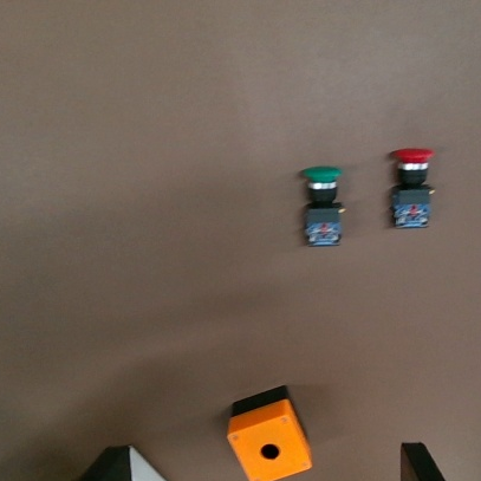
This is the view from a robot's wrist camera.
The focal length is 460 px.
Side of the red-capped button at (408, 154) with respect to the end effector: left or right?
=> right
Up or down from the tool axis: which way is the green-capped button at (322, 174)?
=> up
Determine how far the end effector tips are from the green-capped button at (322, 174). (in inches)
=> 13.2 inches
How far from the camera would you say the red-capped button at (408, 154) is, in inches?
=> 17.8 inches
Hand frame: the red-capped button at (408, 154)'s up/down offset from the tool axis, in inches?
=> up: 6.1 inches
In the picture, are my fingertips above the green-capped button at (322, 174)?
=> no
